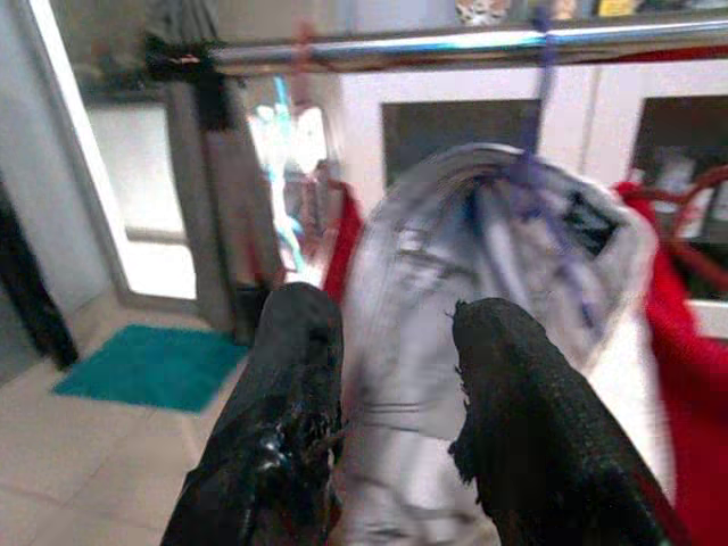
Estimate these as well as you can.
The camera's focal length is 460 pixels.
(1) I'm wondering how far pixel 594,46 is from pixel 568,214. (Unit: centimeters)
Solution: 9.5 cm
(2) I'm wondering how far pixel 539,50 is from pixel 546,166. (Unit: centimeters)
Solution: 7.2 cm
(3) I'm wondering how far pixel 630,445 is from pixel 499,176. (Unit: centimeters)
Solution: 25.5 cm
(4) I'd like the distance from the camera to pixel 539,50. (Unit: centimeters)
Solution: Looks like 23.2 cm.
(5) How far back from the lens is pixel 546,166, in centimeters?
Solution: It's 28.1 cm away.
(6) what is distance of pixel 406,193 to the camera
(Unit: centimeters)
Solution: Its depth is about 28.9 cm.
